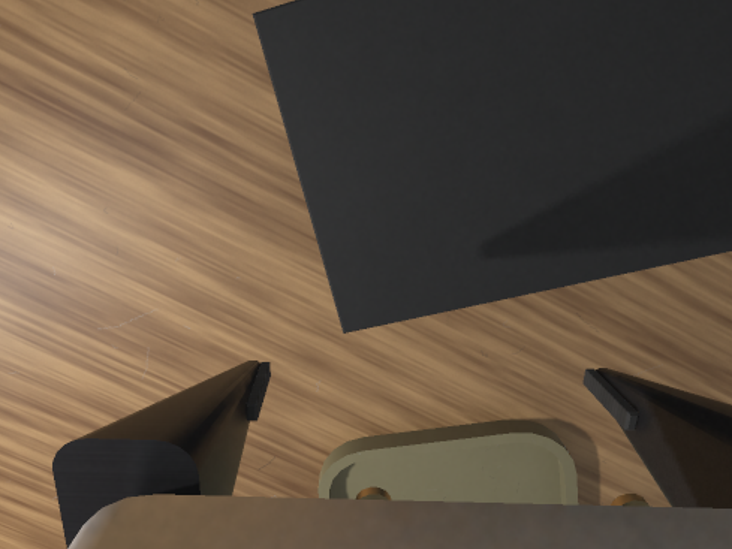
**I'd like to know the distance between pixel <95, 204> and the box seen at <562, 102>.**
about 19.7 cm

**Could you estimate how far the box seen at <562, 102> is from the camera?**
about 13.7 cm

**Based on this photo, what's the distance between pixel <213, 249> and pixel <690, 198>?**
about 18.5 cm

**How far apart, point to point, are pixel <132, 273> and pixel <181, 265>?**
about 2.5 cm

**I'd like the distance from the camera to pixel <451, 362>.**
about 23.5 cm

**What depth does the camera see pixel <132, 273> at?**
about 21.7 cm

